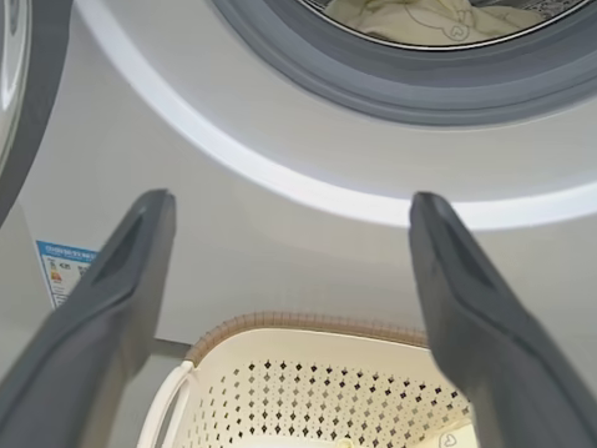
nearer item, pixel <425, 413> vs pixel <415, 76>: Pixel <415, 76>.
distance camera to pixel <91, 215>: 0.473 metres.
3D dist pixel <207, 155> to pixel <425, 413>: 0.282 metres.
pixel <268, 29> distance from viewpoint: 0.362 metres.
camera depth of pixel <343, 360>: 0.495 metres.
